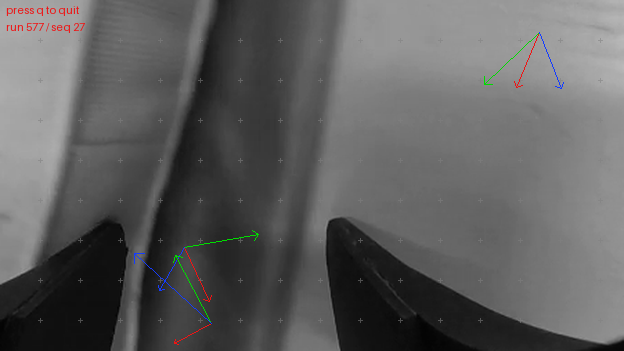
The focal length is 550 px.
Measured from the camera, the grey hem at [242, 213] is 17 centimeters away.
